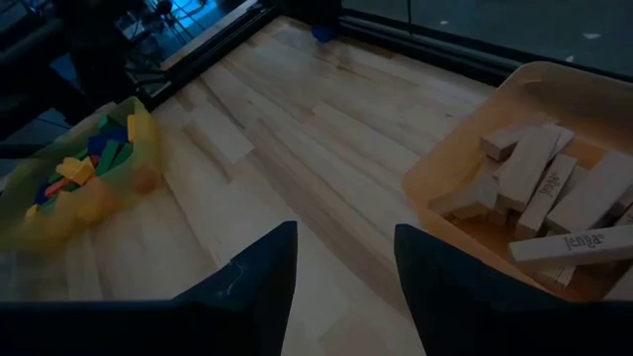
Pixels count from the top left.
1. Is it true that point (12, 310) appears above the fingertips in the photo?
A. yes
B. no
B
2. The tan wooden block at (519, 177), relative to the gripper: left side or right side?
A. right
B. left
A
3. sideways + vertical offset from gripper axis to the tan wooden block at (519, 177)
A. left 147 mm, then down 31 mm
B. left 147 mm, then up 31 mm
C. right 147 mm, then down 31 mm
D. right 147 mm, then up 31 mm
C
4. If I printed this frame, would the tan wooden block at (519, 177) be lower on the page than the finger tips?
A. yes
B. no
B
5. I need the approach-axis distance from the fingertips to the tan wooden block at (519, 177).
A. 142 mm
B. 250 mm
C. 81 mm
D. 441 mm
A
